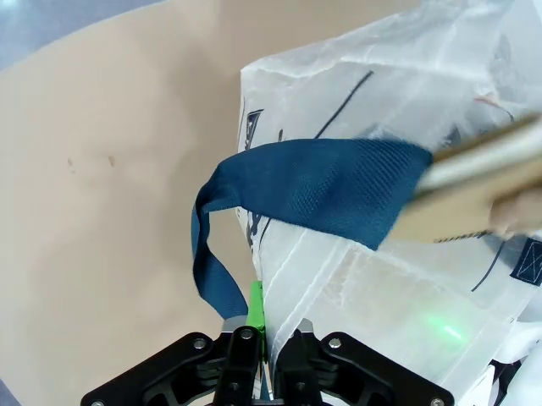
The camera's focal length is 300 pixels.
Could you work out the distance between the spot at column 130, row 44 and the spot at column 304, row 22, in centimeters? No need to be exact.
24
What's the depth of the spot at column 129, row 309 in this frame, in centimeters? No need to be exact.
36
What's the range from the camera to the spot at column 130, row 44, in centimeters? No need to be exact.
32
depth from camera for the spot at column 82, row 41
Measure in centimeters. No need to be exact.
29
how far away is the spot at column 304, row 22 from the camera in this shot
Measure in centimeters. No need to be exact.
38
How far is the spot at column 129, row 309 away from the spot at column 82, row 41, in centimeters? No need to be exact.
36
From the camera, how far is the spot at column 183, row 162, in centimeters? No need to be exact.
36
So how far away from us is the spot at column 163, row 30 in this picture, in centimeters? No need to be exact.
33
